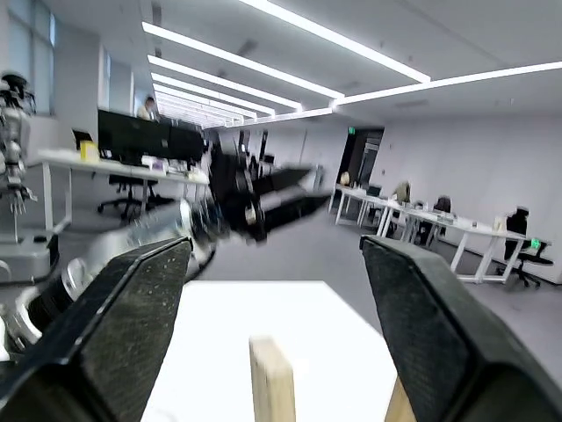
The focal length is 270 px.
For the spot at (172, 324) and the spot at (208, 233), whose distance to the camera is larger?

spot at (208, 233)

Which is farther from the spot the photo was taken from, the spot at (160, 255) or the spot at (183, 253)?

spot at (183, 253)

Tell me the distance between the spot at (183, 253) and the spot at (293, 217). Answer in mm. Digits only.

199

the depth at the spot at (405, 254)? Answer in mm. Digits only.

67

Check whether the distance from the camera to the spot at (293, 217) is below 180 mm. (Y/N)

N

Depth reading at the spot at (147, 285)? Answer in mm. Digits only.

69

